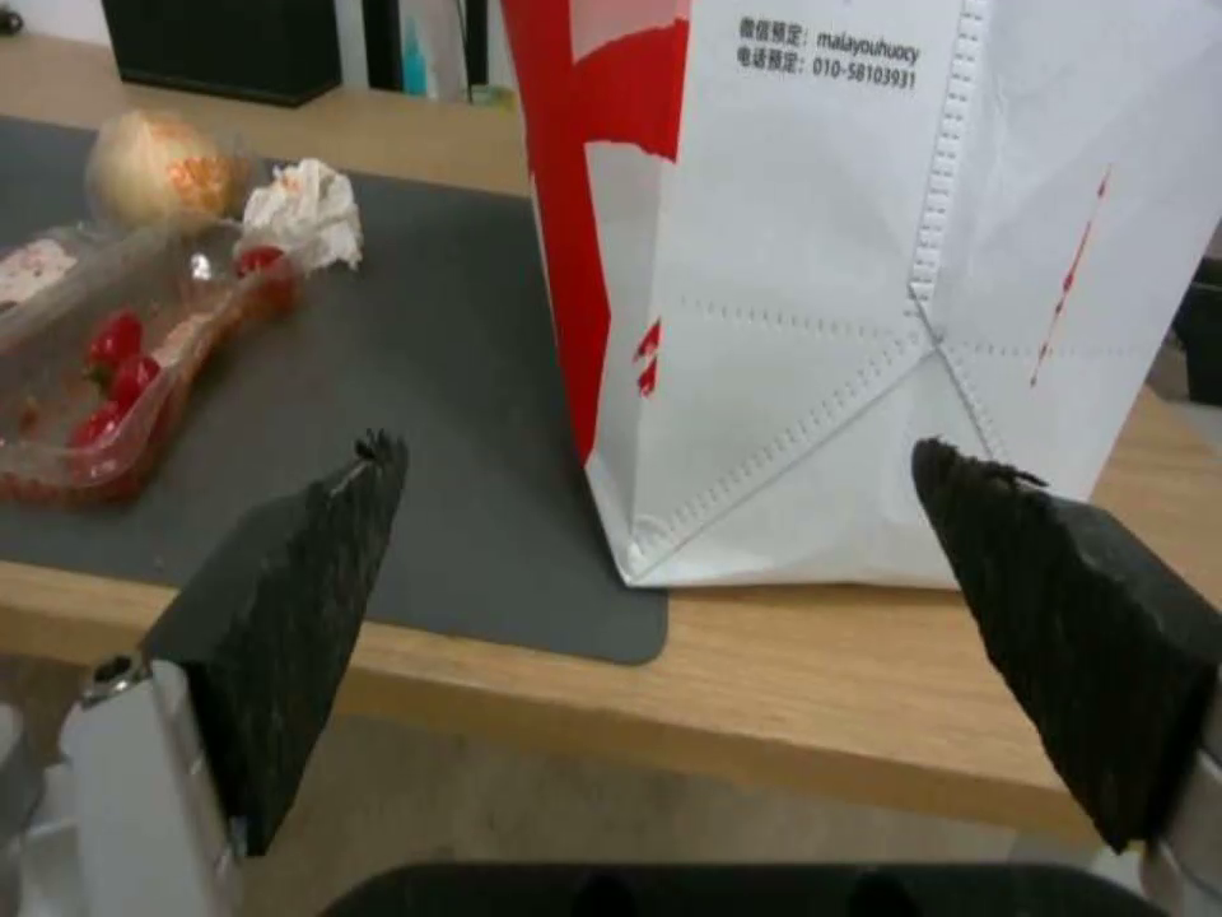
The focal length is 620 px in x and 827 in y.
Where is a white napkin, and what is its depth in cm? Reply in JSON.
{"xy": [303, 212], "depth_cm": 44.7}
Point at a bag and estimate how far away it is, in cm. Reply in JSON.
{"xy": [847, 231], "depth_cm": 20.9}
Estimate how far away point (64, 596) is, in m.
0.248
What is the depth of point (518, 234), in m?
0.529
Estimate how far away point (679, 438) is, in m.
0.239
